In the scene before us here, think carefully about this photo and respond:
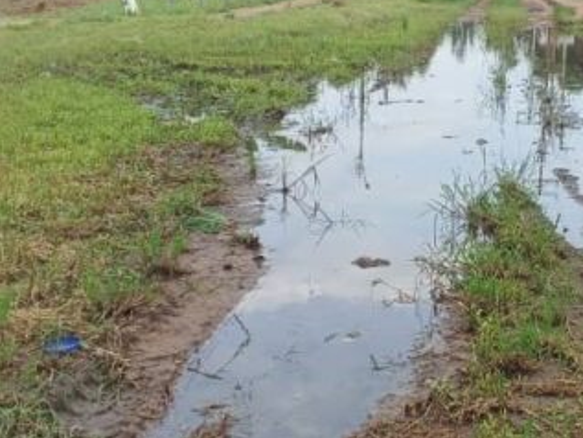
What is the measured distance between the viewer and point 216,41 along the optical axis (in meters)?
15.3

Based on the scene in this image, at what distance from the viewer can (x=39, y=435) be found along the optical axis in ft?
10.7

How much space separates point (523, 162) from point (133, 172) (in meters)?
2.55

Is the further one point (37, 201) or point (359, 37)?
point (359, 37)

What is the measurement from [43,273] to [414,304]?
4.84 feet

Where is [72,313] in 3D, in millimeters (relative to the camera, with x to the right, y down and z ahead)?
(-777, 340, 4151)

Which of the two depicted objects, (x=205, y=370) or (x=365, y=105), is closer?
(x=205, y=370)

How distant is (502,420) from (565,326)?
3.08ft

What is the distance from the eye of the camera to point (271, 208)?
6.18 metres

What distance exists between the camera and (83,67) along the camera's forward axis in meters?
12.2

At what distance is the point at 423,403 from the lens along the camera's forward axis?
3511mm

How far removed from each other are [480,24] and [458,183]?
1665cm

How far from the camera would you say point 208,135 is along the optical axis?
791 cm

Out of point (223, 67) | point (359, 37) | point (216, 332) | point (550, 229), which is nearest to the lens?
point (216, 332)

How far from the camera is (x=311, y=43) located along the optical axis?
15485 millimetres

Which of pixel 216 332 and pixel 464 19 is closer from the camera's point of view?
pixel 216 332

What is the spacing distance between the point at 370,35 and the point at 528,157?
9622 mm

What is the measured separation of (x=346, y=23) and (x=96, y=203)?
14.2 m

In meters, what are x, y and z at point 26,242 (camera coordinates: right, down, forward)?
(-1.11, 0.10, 4.95)

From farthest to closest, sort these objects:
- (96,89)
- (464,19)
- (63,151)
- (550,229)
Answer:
(464,19) → (96,89) → (63,151) → (550,229)

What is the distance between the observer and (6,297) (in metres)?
4.15

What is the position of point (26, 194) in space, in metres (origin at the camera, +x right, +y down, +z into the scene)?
(-1.31, -0.12, 5.82)

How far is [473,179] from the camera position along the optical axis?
6874 millimetres
